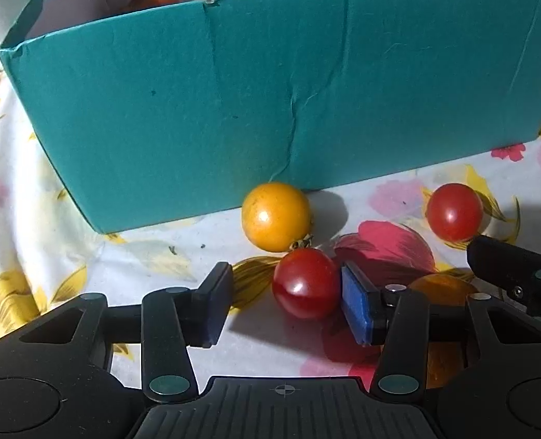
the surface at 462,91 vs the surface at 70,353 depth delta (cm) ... 9.6
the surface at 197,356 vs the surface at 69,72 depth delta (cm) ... 3.8
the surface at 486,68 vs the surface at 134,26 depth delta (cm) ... 4.8
